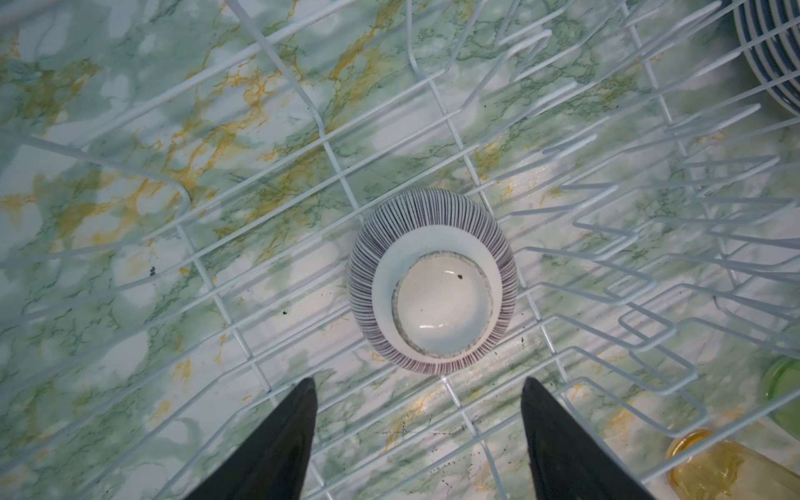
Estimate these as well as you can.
To make the centring error on the dish rack at (596,115) worse, should the camera be rotated right or left? -> Left
To get the dish rack at (596,115) out of the picture by the longest sideways route, do I slide it left or right? -> Left
